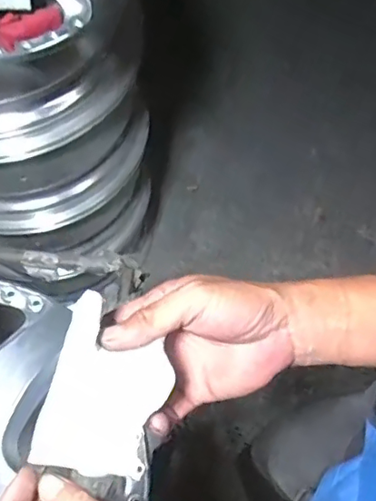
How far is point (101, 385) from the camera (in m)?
0.349
